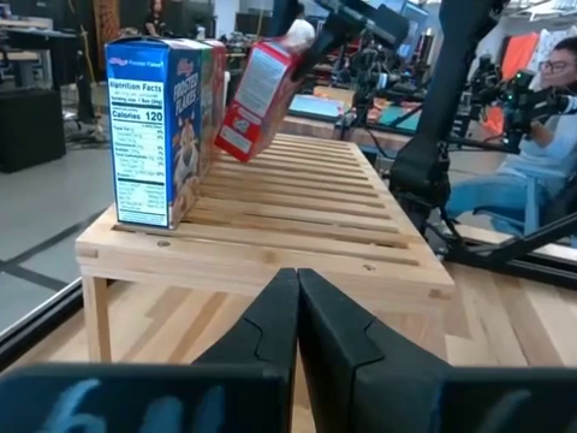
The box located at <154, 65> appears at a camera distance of 22 cm.
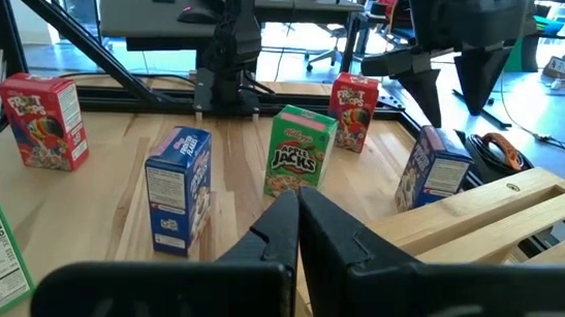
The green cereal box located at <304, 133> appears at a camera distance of 40 cm.
